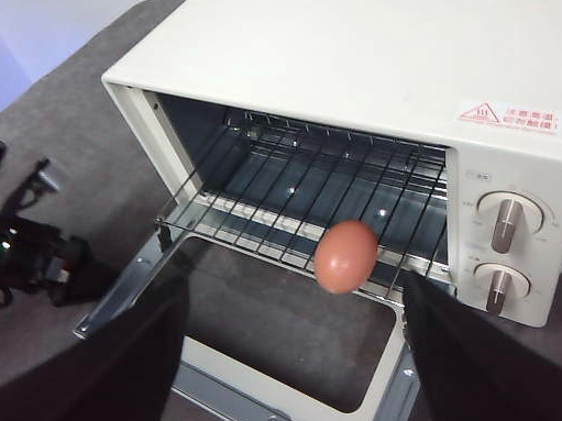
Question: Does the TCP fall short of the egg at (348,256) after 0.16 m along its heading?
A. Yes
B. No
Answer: A

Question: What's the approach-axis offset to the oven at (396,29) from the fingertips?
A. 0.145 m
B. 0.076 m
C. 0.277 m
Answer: C

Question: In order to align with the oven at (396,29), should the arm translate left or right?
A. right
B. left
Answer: A

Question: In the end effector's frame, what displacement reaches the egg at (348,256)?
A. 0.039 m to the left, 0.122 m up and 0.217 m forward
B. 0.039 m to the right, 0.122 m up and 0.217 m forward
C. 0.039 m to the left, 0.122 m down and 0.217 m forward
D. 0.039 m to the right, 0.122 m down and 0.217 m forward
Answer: D

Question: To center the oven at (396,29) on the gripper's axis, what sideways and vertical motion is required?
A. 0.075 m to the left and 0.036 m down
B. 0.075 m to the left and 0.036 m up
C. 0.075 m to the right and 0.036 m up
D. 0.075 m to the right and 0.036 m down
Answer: C

